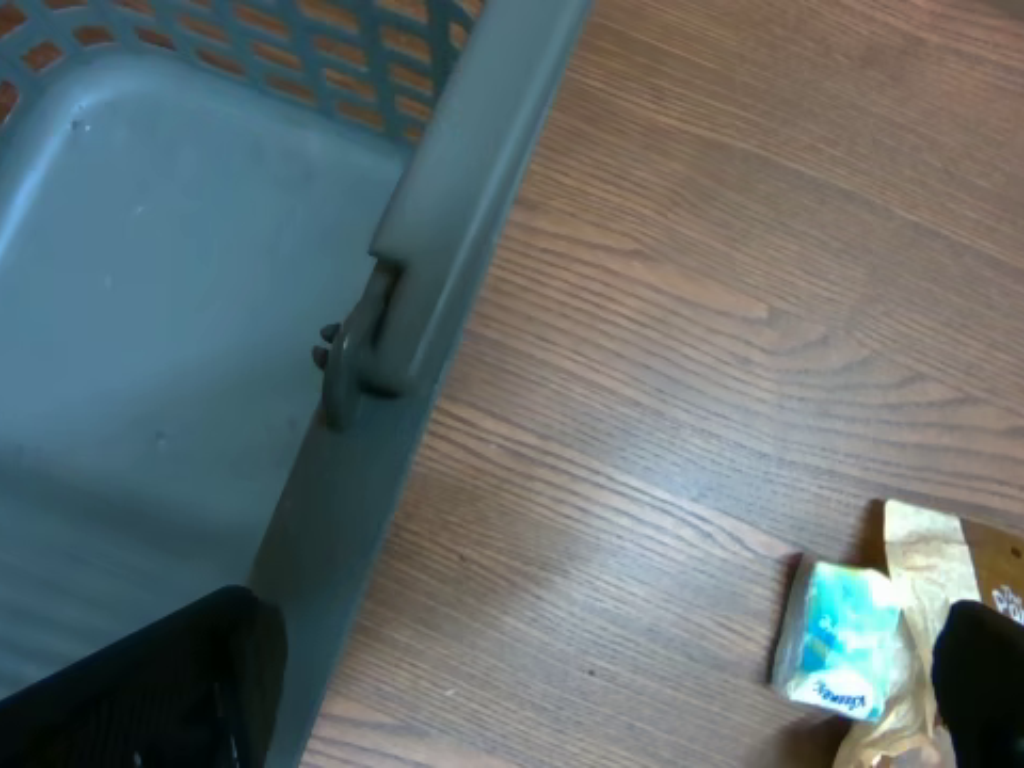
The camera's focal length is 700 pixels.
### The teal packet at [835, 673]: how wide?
2.3 inches

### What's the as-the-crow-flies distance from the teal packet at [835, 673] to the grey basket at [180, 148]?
16.7 inches

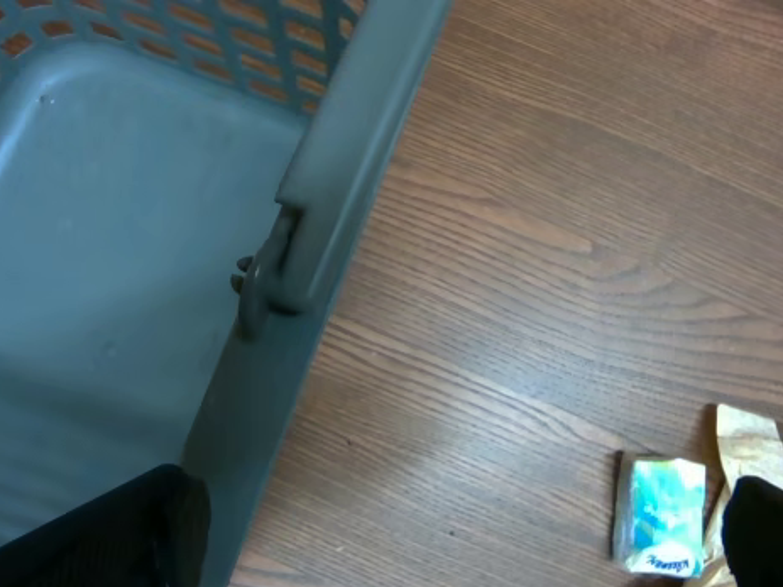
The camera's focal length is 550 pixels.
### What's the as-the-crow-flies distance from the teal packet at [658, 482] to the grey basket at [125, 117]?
16.4 inches

